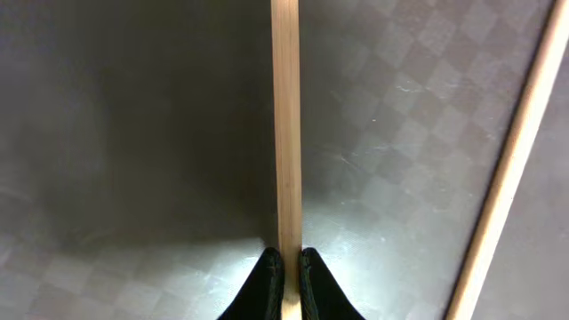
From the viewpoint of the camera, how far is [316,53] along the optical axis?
0.325 feet

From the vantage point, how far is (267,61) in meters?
0.097

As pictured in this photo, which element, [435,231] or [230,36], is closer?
[230,36]

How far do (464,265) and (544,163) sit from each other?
0.056 metres

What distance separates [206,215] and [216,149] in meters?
0.024

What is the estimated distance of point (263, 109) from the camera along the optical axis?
0.326 ft

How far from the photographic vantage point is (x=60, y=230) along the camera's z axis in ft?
0.312

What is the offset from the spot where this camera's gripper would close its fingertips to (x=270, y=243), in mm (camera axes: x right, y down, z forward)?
(-5, -3, 14)

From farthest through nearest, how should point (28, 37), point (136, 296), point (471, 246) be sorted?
point (471, 246)
point (136, 296)
point (28, 37)

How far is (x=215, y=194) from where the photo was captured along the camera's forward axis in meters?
0.102

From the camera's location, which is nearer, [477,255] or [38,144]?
[38,144]

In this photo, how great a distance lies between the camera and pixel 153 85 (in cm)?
9.2

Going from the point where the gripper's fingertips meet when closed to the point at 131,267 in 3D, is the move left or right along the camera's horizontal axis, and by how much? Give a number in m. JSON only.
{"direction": "left", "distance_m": 0.054}

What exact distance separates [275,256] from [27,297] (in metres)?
0.087

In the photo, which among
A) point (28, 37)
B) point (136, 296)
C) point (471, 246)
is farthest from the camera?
point (471, 246)

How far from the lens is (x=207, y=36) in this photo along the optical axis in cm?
9.2

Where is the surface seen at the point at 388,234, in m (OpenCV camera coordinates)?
(0.041, 0.030, 0.117)

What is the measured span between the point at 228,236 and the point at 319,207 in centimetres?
3.5

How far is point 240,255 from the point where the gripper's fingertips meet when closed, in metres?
0.021

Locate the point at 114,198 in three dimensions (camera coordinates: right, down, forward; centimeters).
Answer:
(-5.8, 1.3, 9.6)

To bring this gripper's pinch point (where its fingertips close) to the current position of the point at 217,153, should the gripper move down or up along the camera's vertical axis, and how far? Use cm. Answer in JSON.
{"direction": "up", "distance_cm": 3.6}

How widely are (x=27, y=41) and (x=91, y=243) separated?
0.065 metres

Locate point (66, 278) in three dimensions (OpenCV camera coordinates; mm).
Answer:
(-76, 41, 98)

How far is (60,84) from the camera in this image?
0.087m

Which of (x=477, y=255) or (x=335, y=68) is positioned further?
(x=477, y=255)

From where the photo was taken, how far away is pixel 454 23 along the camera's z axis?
0.106 meters
